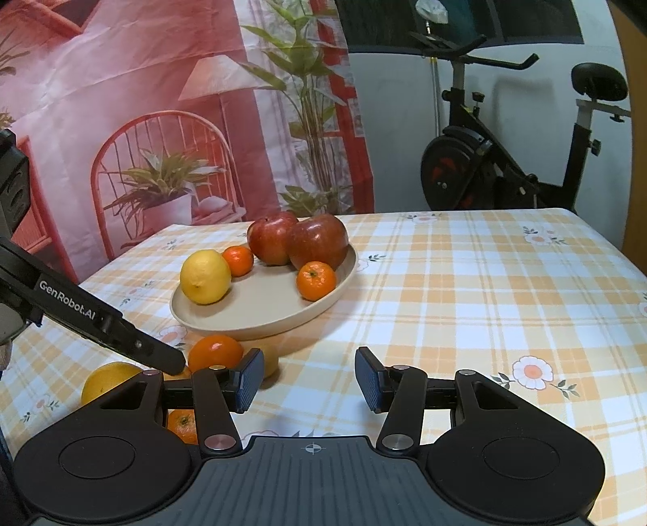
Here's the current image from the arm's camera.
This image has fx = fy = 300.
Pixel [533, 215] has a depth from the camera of 0.363 metres.
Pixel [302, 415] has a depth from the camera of 0.173 metres.
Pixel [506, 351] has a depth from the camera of 0.173 metres.
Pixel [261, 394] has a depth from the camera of 0.194 metres.
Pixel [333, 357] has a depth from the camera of 0.213 metres.
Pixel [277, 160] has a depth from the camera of 0.862 metres.
